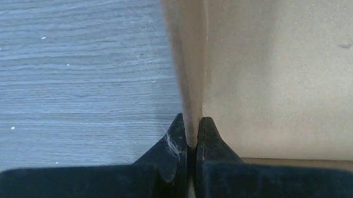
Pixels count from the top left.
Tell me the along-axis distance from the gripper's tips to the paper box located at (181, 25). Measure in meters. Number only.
0.037
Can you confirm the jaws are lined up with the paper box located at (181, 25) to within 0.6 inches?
no
